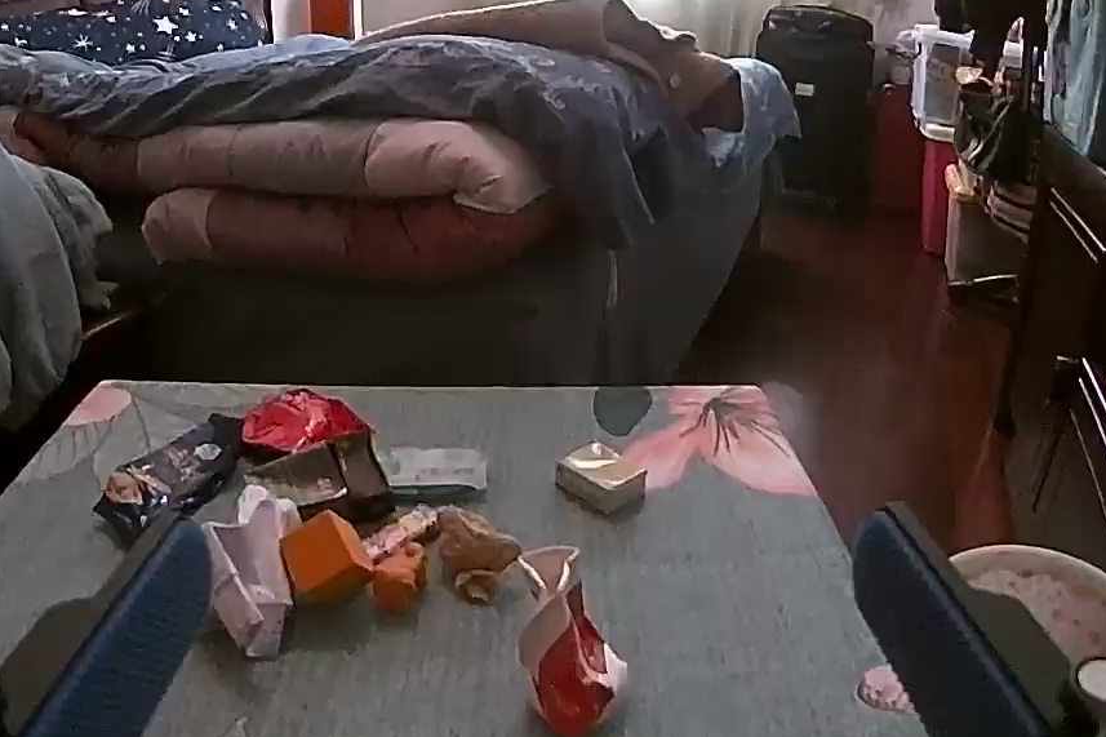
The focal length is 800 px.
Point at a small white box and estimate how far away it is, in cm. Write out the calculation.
Location: (603, 475)
Edge pixels: (565, 456), (635, 503)
Size in pixels = √((635 − 565)² + (503 − 456)²) = 84 px
Physical size ≈ 5.5 cm
Depth = focal length × physical size / size in pixels = 800 × 5.5 / 84 = 52.4 cm
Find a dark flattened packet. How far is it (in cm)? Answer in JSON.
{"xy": [329, 475], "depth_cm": 47.5}
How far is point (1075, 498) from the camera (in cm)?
86.6
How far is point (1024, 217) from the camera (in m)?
1.662
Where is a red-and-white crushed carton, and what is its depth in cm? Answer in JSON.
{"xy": [571, 660], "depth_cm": 31.9}
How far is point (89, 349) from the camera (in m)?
0.894
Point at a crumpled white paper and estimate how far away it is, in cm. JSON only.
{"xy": [252, 569], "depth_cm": 37.6}
